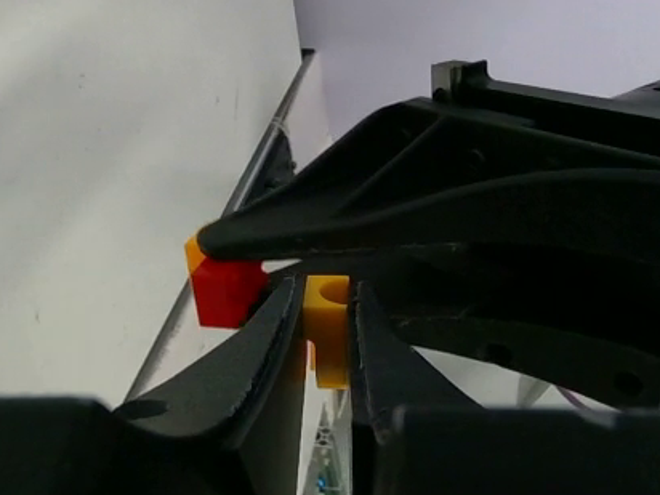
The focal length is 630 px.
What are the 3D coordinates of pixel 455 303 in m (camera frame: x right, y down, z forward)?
(0.033, 0.015, 0.165)

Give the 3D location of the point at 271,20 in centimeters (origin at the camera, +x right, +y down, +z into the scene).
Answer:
(-6.3, -24.8, 67.2)

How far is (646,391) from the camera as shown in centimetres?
15.0

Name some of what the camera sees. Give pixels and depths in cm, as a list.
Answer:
- orange-yellow lego (329, 337): 13.1 cm
- red lego (228, 293): 16.7 cm

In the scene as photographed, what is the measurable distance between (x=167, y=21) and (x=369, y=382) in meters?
0.423

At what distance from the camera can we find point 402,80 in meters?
0.844

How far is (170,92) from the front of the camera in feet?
1.513

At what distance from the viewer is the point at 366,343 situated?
4.02 inches

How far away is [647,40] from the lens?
28.95 inches

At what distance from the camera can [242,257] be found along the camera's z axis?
168 millimetres

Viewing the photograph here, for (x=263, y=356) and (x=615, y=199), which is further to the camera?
(x=615, y=199)

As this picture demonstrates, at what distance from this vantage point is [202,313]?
0.173 m

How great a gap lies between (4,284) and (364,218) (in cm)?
22.3

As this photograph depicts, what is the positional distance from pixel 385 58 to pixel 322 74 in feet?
0.303

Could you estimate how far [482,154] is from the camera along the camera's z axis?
0.564ft

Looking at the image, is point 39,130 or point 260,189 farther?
point 260,189

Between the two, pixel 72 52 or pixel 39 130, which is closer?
pixel 39 130

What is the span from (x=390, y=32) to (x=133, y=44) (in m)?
0.467
